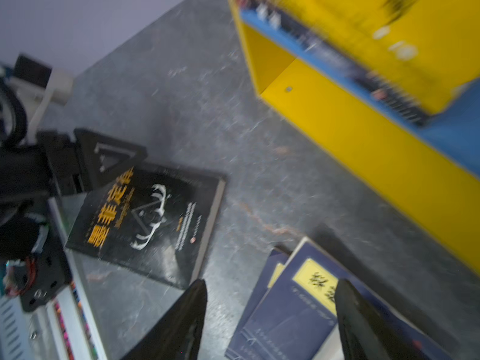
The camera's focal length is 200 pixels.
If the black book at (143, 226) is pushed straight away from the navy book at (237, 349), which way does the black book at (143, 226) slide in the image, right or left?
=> Left
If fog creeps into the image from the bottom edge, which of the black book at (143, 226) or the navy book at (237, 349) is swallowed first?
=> The navy book
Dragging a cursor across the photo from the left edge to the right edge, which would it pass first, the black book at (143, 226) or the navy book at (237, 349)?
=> The black book
